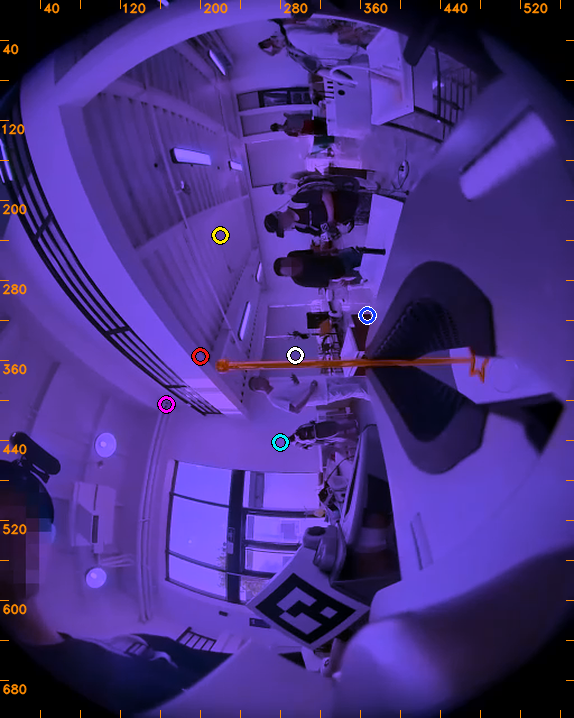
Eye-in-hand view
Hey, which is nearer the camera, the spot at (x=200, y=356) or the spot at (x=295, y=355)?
The spot at (x=200, y=356)
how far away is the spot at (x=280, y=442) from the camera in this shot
Approx. 12.2 feet
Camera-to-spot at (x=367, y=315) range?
Approx. 7.0 feet
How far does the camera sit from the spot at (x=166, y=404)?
Approx. 13.2 feet
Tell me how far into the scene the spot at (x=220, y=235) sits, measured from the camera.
Approx. 9.4 feet
